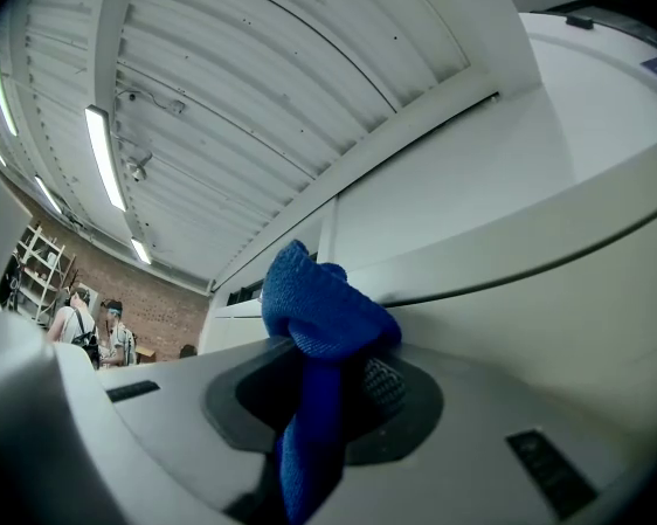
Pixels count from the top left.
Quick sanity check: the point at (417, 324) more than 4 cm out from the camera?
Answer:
yes
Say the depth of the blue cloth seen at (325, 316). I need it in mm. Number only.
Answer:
80
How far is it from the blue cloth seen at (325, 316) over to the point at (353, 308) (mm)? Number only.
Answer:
13
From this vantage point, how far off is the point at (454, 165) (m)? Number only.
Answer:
0.56
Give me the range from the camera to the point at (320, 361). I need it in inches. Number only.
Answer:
3
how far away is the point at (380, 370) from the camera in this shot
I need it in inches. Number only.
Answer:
3
